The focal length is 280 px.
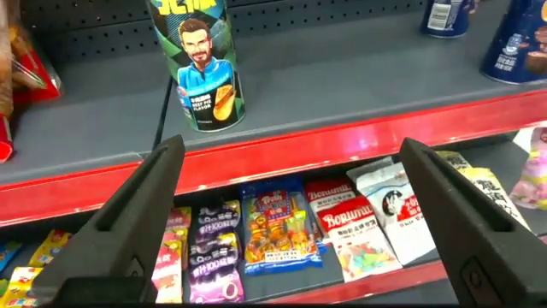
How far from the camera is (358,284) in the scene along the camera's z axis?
1.899ft

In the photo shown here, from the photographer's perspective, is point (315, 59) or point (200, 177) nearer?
point (200, 177)

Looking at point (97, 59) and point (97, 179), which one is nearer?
point (97, 179)

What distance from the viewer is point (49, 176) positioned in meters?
0.276

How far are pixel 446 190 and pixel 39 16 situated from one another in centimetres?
58.4

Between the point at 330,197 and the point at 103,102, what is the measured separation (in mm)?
523

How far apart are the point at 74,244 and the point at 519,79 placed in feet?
1.373

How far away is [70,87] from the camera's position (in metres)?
0.413

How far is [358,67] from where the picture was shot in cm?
37.6

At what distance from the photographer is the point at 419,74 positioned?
0.346 m

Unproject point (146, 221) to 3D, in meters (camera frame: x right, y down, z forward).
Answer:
(-0.040, 0.020, 0.089)

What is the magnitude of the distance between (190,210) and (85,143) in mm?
429

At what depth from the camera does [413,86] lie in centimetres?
32.5

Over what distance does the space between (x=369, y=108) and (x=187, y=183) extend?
0.205m

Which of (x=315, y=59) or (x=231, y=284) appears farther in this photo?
(x=231, y=284)

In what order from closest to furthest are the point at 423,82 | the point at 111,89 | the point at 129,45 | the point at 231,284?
the point at 423,82 < the point at 111,89 < the point at 129,45 < the point at 231,284

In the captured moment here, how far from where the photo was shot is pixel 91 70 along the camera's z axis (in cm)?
45.1

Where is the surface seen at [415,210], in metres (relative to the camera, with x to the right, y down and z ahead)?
(0.328, 0.119, 0.637)

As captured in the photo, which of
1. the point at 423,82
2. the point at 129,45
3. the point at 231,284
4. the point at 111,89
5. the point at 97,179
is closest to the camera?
the point at 97,179

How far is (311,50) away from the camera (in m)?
0.436

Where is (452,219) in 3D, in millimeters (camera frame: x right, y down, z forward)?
(59, 20, 91)

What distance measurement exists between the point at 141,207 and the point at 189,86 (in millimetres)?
196

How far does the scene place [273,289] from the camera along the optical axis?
22.43 inches
